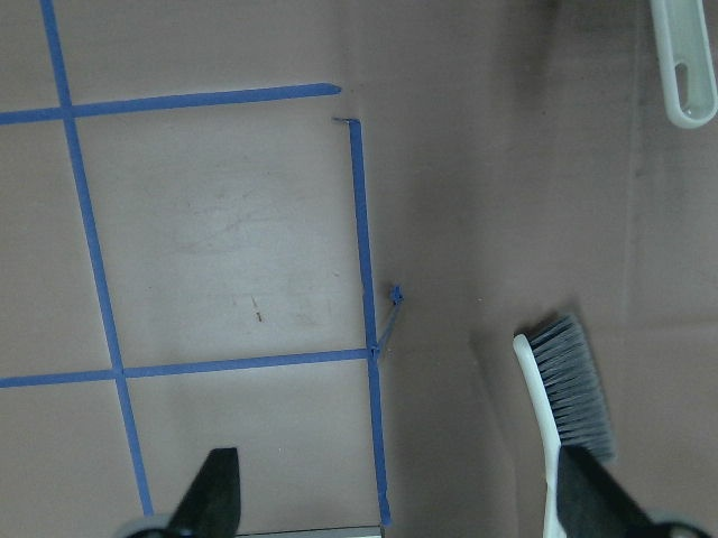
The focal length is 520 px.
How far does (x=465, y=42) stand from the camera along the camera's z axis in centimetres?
43.1

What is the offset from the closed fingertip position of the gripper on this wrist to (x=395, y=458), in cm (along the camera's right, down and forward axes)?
(2.1, 13.1, 36.0)

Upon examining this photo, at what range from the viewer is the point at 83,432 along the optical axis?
509 mm

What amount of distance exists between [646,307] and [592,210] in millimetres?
110

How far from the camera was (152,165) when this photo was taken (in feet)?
1.48

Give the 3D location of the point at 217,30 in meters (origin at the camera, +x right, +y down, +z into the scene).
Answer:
(-0.119, -0.198, 0.428)

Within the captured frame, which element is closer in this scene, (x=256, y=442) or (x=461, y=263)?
(x=461, y=263)

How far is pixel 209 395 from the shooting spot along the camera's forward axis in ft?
1.65

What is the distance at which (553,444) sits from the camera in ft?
1.58

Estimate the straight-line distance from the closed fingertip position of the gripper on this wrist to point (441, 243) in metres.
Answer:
0.33

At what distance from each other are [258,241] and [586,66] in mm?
318

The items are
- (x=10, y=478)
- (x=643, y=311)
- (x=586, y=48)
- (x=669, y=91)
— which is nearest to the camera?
(x=669, y=91)

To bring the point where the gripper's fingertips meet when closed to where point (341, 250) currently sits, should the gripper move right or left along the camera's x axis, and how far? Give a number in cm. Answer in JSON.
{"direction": "left", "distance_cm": 3.1}

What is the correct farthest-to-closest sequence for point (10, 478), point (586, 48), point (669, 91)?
point (10, 478), point (586, 48), point (669, 91)

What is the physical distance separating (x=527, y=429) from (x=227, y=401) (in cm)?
29.6

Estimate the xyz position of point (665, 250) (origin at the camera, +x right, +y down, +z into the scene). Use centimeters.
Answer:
(27.7, -1.9, 47.4)

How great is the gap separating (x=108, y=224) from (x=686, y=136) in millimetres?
513

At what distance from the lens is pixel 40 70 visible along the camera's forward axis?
17.03 inches

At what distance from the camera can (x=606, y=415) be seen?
1.673 ft

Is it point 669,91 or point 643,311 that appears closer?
point 669,91

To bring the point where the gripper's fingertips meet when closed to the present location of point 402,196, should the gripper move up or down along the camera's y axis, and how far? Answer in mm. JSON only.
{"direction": "up", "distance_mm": 123}

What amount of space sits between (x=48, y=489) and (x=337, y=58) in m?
0.50

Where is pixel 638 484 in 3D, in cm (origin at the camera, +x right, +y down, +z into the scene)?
(28.3, 21.8, 52.9)

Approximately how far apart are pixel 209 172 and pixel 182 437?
0.26 metres

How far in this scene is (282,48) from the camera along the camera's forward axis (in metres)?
0.43

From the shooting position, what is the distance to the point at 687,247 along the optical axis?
0.47m

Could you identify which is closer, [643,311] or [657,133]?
[657,133]
